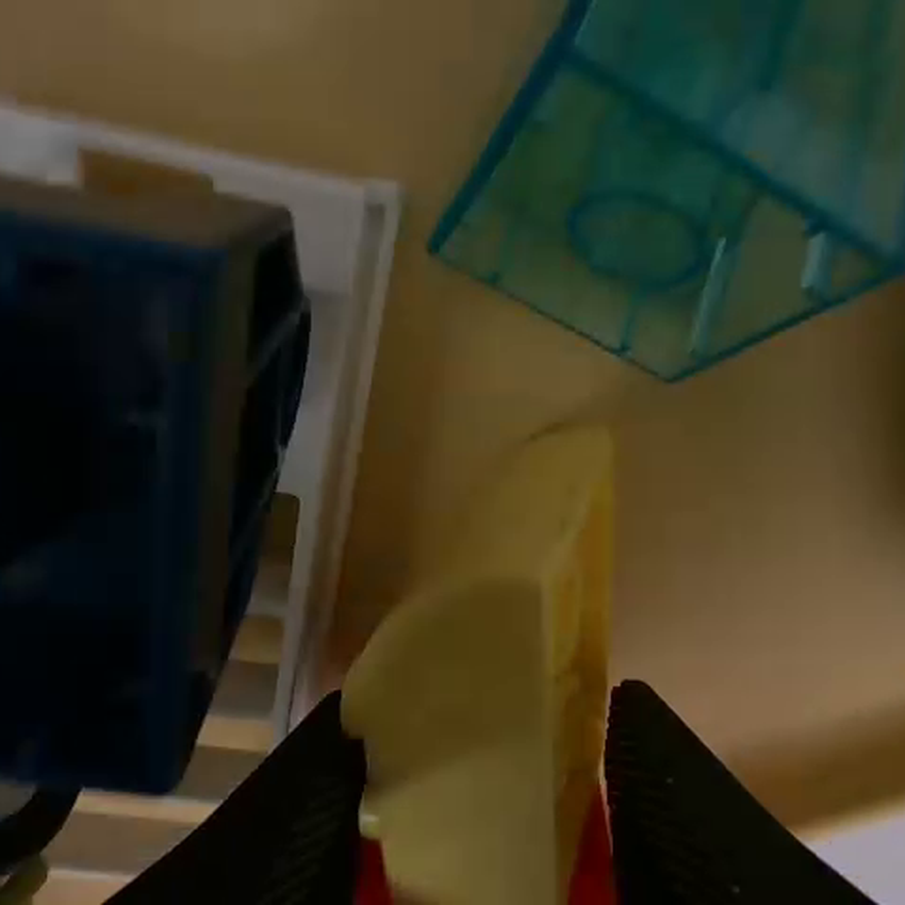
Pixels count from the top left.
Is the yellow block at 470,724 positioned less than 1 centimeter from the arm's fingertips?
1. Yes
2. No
2
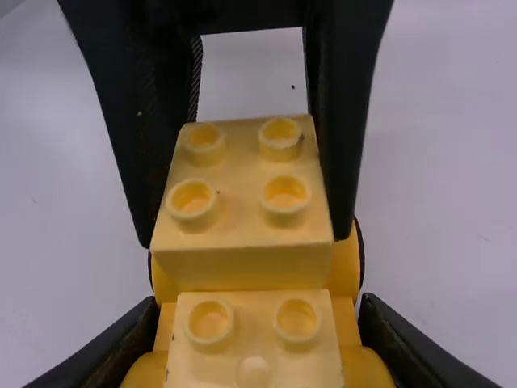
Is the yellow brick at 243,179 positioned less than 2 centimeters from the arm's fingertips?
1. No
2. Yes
1
